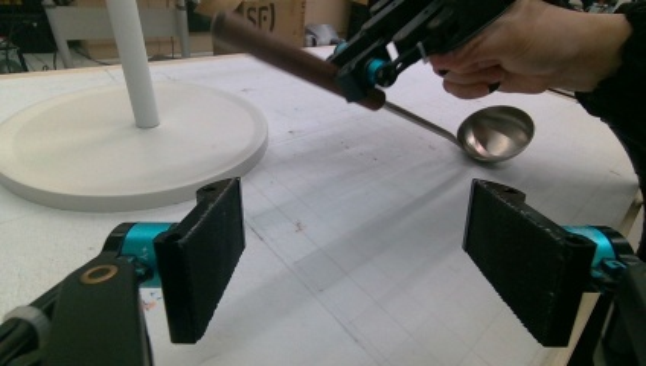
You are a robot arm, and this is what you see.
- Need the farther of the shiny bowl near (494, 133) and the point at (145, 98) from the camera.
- The shiny bowl near (494, 133).
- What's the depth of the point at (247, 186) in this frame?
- 24.9 centimeters.
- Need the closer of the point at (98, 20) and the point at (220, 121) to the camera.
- The point at (220, 121).
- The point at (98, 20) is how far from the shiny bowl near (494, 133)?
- 193.3 centimeters.
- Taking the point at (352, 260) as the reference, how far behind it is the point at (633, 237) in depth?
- 5.8 centimeters.
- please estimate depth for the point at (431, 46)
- 20.3 centimeters.
